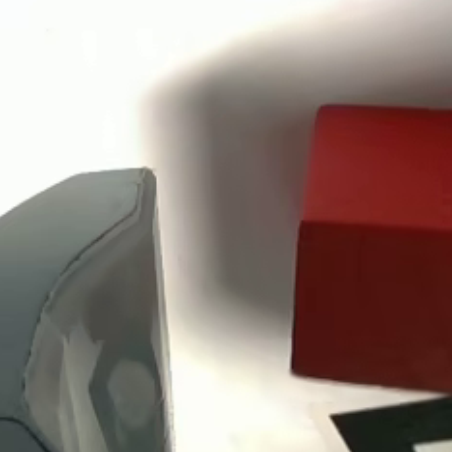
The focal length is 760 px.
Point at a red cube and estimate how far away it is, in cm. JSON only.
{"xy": [425, 230], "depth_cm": 12.2}
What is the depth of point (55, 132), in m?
0.175
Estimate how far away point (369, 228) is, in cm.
12.4
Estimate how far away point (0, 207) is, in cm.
19.4
